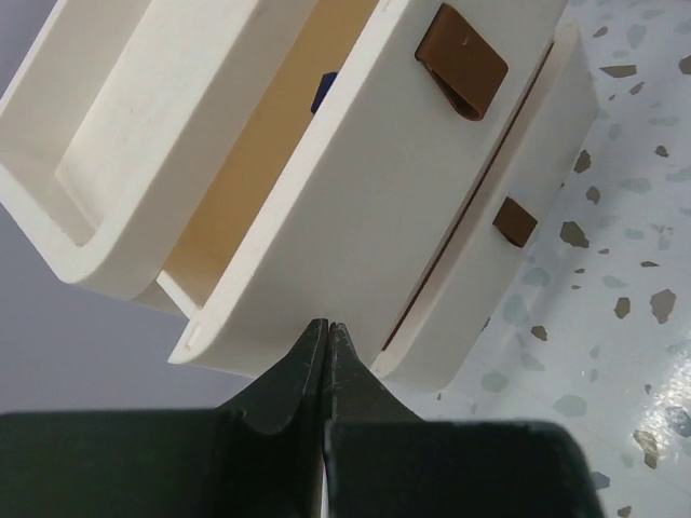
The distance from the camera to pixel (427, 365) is 0.28 m.
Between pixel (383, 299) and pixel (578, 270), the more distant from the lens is pixel (578, 270).
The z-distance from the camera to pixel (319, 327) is 0.13 m.
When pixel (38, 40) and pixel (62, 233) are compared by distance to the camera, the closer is pixel (62, 233).
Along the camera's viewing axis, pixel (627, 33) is 0.32 m out.
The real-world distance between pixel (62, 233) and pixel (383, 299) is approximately 0.13 m.
